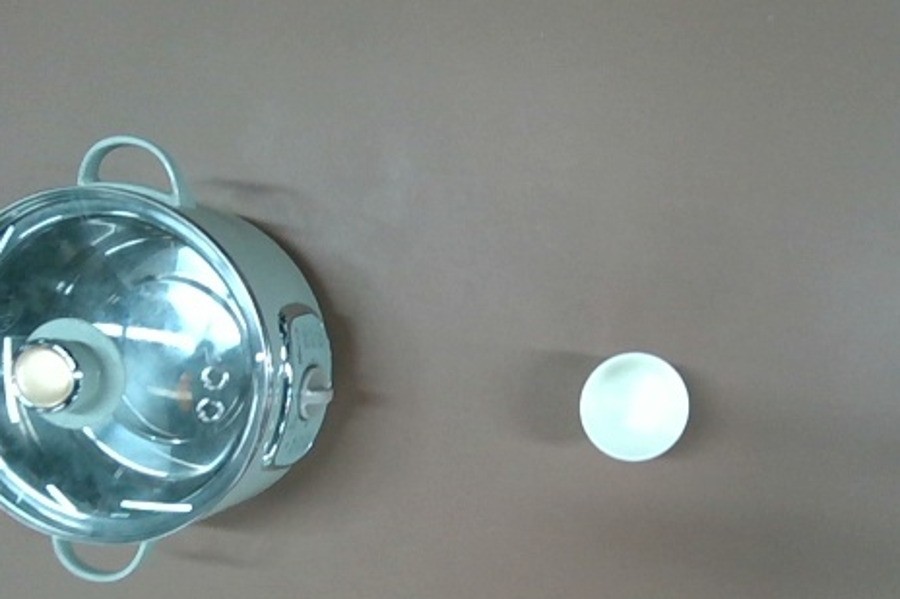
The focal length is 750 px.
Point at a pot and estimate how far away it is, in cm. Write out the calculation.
Position in the image: (107, 349)
Edges: (14, 204), (226, 505)
Size in pixels = √((226 − 14)² + (505 − 204)²) = 368 px
Actual size ≈ 24.0 cm
Depth = focal length × actual size / size in pixels = 750 × 24.0 / 368 = 48.9 cm
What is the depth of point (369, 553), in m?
0.649
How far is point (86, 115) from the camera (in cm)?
61.6
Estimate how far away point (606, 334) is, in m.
0.614
